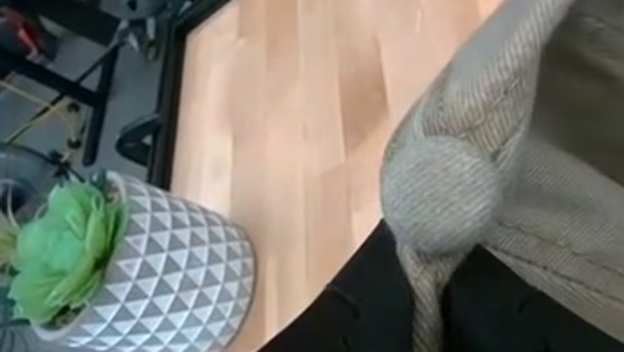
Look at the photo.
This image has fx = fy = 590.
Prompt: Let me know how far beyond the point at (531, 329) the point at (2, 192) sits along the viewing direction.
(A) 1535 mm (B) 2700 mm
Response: (B) 2700 mm

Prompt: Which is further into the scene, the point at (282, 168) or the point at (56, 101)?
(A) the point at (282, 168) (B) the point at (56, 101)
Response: (B) the point at (56, 101)

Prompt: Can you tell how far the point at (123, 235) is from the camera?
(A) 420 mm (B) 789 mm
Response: (A) 420 mm

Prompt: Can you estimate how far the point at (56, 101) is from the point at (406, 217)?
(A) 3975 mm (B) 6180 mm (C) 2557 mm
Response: (A) 3975 mm

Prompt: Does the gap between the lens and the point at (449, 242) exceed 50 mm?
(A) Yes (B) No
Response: (A) Yes

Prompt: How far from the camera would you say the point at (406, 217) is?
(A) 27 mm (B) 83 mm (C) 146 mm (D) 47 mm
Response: (B) 83 mm

